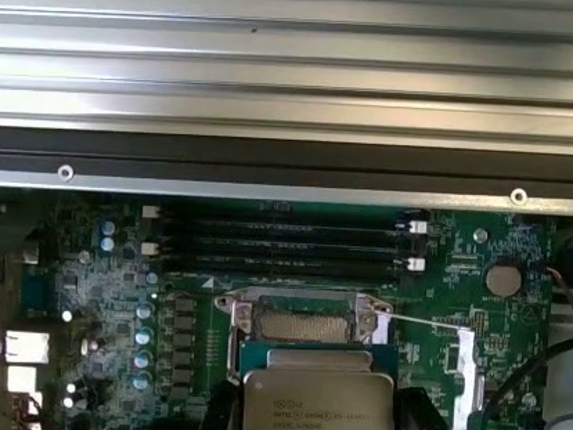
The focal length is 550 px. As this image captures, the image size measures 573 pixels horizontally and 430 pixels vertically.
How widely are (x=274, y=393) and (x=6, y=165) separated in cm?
10.7

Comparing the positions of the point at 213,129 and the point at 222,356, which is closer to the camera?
the point at 222,356

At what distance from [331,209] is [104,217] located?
133 mm

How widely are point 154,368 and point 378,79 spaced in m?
0.222

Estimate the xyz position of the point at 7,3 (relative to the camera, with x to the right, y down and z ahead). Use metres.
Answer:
(-0.171, -0.130, 0.337)

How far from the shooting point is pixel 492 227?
317 millimetres

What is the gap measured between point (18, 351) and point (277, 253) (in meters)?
0.151

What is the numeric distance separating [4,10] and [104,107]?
0.085m

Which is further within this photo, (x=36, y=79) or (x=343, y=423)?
(x=36, y=79)

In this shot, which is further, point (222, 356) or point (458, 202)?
point (222, 356)

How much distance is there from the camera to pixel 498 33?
1.128ft

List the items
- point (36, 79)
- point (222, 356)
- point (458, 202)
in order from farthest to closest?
1. point (36, 79)
2. point (222, 356)
3. point (458, 202)

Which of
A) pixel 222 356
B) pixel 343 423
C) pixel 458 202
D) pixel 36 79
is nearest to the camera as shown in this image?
pixel 343 423

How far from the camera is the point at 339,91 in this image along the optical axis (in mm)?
343

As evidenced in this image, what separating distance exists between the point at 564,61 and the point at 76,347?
0.343m

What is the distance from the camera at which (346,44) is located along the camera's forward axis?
34.4cm

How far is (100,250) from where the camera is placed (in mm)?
317

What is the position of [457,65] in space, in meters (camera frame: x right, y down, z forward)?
(0.105, -0.092, 0.344)

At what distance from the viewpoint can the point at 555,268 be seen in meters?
0.296

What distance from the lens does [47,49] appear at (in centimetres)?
33.7

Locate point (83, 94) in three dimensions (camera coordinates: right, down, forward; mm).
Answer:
(-125, -74, 337)

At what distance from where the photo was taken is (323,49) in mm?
344

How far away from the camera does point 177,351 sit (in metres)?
0.308
